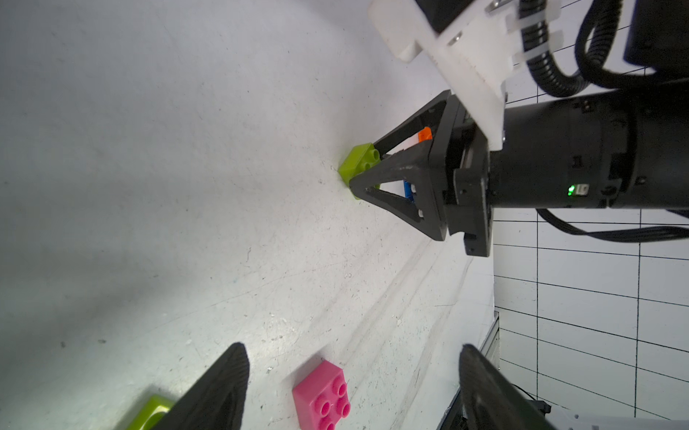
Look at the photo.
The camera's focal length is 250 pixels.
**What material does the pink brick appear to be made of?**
It appears to be made of plastic.

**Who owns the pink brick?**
The photo does not show who owns the pink brick.

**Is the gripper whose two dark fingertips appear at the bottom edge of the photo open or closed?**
It is open, as there is a wide gap between its two fingertips.

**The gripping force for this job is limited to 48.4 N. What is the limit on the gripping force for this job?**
48.4 N

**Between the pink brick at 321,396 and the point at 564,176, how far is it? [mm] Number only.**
187

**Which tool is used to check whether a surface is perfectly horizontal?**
A spirit level

